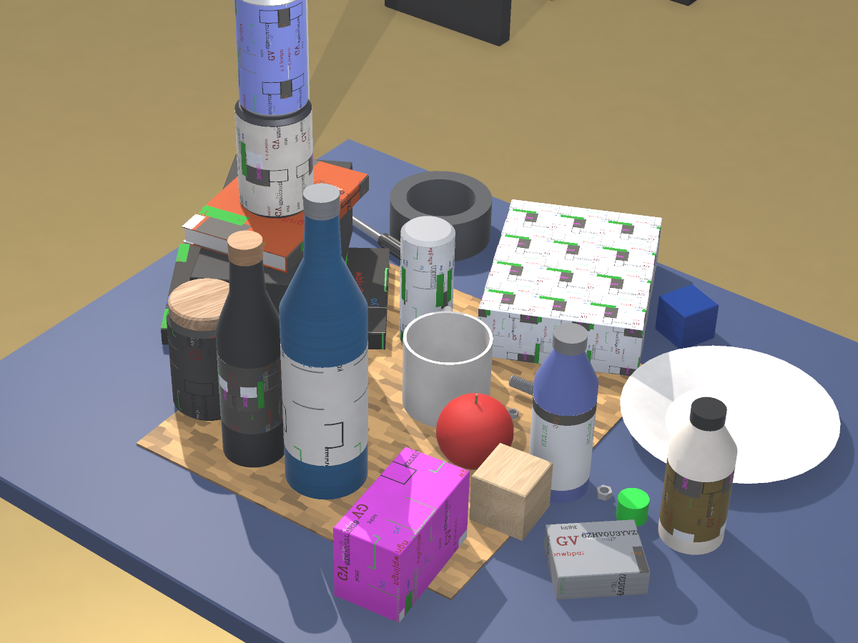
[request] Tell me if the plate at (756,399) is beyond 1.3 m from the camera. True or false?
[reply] True.
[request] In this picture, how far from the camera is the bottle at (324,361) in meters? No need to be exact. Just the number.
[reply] 1.5
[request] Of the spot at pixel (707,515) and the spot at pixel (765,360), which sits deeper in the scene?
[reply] spot at pixel (765,360)
